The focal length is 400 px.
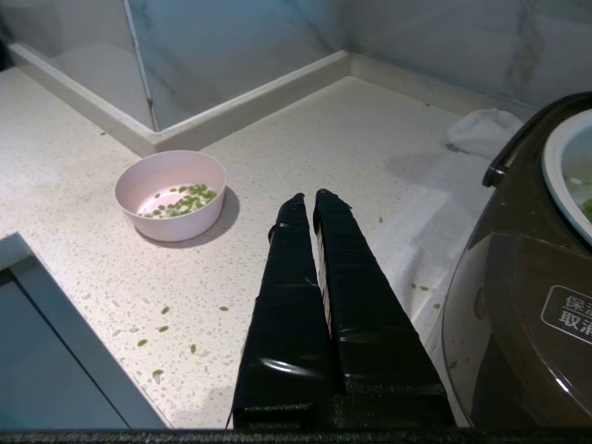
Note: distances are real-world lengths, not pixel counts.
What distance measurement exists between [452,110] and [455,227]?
0.277m

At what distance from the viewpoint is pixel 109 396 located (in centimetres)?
70.1

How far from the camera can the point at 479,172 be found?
50.2 centimetres

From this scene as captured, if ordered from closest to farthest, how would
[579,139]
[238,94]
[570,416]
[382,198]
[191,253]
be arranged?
[570,416] < [579,139] < [191,253] < [382,198] < [238,94]

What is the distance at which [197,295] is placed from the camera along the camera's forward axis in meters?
0.367

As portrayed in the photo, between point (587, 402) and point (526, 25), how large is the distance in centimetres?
55.6

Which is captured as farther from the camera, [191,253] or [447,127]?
[447,127]

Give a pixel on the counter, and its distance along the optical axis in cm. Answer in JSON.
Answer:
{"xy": [320, 142], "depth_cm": 56.1}

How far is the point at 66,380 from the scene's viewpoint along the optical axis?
603 mm

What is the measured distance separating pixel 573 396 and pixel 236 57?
0.524 metres

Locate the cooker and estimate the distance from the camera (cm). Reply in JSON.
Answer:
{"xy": [542, 295], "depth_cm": 14.1}

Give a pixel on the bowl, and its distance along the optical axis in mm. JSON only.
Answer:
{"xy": [171, 194], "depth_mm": 468}

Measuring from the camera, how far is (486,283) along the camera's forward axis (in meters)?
0.156

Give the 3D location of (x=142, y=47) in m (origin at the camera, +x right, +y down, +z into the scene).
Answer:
(-0.170, -0.191, 0.426)

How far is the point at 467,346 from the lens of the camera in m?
0.159

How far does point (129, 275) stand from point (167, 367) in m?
0.110

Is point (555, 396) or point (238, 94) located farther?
point (238, 94)

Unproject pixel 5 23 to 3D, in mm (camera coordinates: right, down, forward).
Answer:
(-516, -353, 680)

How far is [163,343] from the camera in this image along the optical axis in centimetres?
33.1

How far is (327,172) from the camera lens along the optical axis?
20.07 inches
